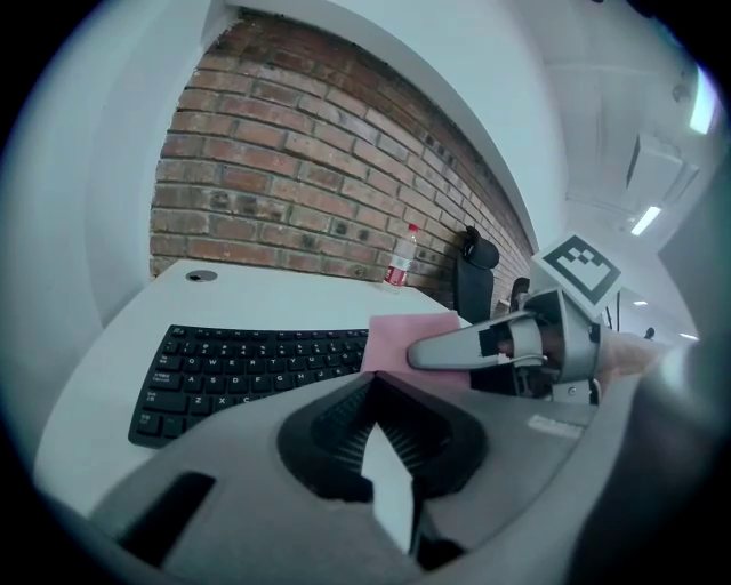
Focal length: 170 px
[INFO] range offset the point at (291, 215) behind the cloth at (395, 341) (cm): 24
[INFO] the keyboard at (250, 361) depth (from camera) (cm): 14
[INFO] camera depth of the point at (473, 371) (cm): 13
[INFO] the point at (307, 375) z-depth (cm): 15
